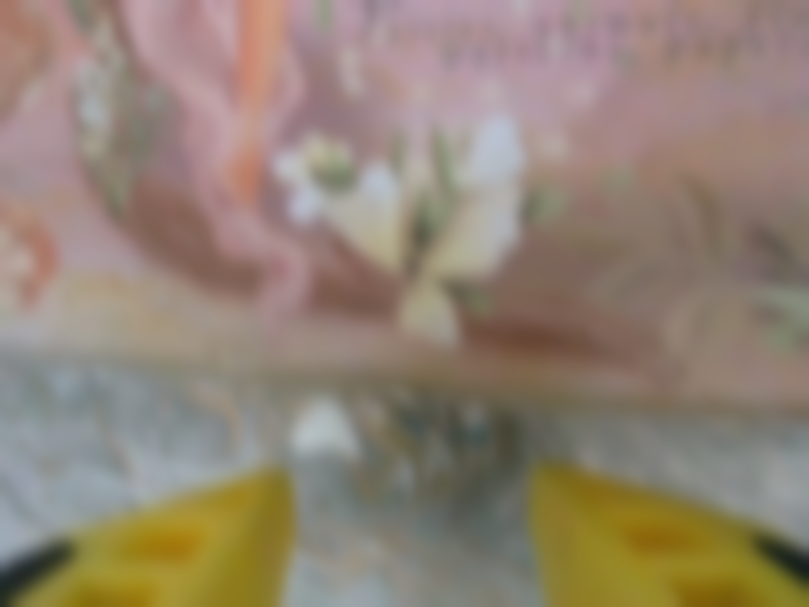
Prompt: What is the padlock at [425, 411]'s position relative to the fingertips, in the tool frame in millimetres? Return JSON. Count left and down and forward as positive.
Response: {"left_mm": -2, "down_mm": -27, "forward_mm": -11}

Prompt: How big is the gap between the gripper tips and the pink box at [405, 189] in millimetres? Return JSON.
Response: {"estimate_mm": 57}

